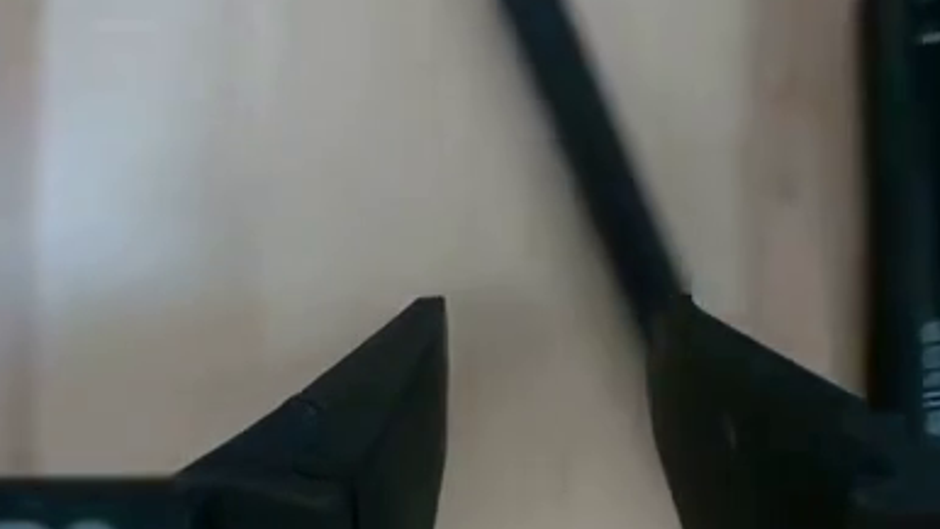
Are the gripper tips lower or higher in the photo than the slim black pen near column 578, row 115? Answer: lower
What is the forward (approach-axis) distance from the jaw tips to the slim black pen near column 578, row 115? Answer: 1.9 cm
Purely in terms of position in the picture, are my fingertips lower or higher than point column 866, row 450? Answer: higher
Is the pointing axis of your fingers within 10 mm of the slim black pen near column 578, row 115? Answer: no
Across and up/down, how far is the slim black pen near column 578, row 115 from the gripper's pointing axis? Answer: right 0.4 cm, up 2.6 cm
